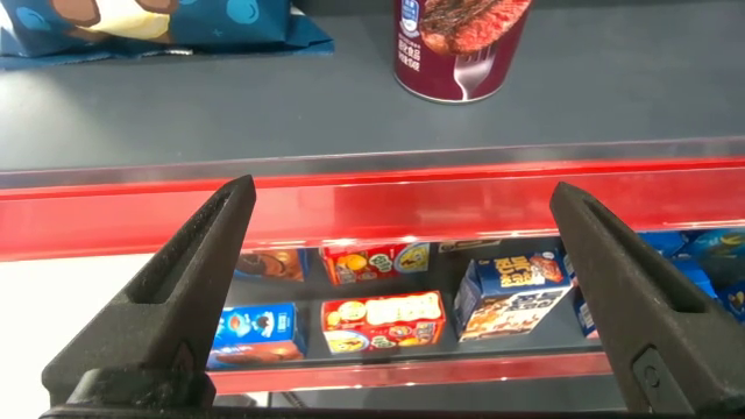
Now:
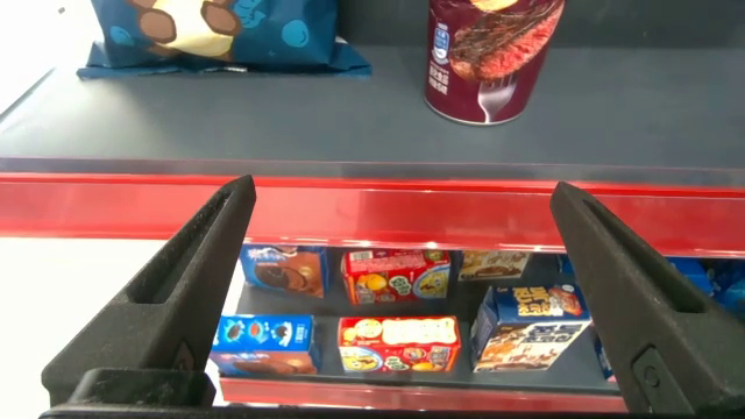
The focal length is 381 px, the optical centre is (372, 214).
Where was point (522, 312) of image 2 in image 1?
[504, 283]
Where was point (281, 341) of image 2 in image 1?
[263, 332]
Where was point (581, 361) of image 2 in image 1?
[561, 321]
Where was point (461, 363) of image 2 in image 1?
[446, 334]
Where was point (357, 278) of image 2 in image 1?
[337, 260]
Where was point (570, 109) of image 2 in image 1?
[552, 79]
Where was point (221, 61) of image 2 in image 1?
[160, 43]
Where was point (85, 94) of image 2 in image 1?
[4, 90]
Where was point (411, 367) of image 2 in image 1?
[397, 343]
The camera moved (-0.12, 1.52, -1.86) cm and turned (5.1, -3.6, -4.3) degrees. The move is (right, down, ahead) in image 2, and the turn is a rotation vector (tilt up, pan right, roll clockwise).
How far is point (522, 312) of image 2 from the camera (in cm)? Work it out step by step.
Match in image 1: (504, 283)
Lens distortion: small
Without the rotation = (504, 283) rotated by (-5.1, 3.6, 4.3) degrees = (528, 332)
Shift in y = 332 − 312 = 20 px
Pixels from centre = 332 − 214 = 118 px
Depth = (focal length × move down − pixels from centre × move ahead) / shift = (381 × 1.52 − 118 × (-1.86)) / 20 = (579.12 − (-219.48)) / 20 = 798.6 / 20 = 39.9 cm
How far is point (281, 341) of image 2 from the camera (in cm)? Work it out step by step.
Match in image 1: (263, 332)
Lens distortion: small
Without the rotation = (263, 332) rotated by (-5.1, 3.6, 4.3) degrees = (276, 360)
Shift in y = 360 − 341 = 19 px
Pixels from centre = 360 − 214 = 146 px
Depth = (focal length × move down − pixels from centre × move ahead) / shift = (381 × 1.52 − 146 × (-1.86)) / 19 = (579.12 − (-271.56)) / 19 = 850.68 / 19 = 44.8 cm
